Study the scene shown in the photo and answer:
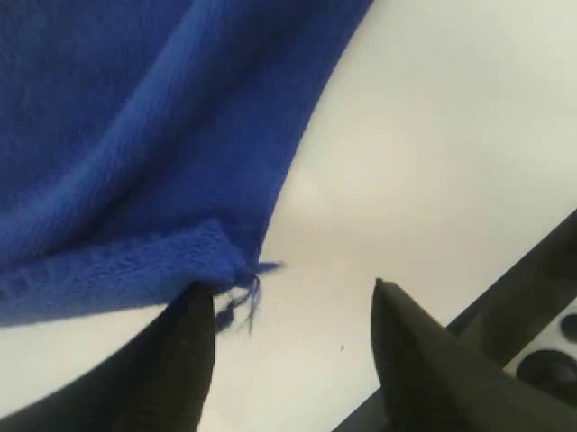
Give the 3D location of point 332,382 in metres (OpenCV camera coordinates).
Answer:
(0.021, 0.087, 0.208)

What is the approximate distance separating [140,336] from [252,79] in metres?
0.08

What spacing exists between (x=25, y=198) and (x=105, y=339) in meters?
0.06

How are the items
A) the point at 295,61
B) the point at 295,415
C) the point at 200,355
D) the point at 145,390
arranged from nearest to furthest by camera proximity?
the point at 145,390
the point at 200,355
the point at 295,61
the point at 295,415

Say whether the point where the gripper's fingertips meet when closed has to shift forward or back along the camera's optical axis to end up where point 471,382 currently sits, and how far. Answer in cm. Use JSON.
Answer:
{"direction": "back", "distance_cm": 4.8}

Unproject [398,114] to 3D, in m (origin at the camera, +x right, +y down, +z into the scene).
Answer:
(0.042, -0.030, 0.166)

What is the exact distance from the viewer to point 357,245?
0.18m

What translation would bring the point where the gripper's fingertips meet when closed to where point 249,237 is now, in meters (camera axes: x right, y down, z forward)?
(-0.015, -0.017, 0.036)

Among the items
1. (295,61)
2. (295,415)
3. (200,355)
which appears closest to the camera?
(200,355)

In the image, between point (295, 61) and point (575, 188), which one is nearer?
point (295, 61)

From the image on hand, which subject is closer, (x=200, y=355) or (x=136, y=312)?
(x=200, y=355)

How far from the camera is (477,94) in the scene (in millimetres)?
179

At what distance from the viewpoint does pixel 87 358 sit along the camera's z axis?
14.7 centimetres

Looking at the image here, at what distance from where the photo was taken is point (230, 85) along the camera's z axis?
13.2 centimetres

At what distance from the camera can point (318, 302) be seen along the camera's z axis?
185 mm

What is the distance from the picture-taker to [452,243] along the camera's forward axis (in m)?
0.21

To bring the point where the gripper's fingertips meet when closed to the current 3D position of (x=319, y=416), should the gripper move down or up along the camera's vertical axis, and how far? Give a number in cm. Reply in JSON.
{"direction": "down", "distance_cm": 7.3}

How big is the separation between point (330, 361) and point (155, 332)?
131 millimetres

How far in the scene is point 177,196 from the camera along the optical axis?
140 millimetres

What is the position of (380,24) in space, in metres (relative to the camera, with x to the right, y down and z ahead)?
(0.031, -0.057, 0.148)

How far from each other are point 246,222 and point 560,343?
0.46 metres

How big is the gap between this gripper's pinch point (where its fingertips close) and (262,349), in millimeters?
70

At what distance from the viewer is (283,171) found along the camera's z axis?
0.499ft

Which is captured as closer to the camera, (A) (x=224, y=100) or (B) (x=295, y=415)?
(A) (x=224, y=100)

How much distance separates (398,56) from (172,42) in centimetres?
8.0

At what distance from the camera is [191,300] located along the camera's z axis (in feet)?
0.34

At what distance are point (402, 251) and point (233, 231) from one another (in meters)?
0.08
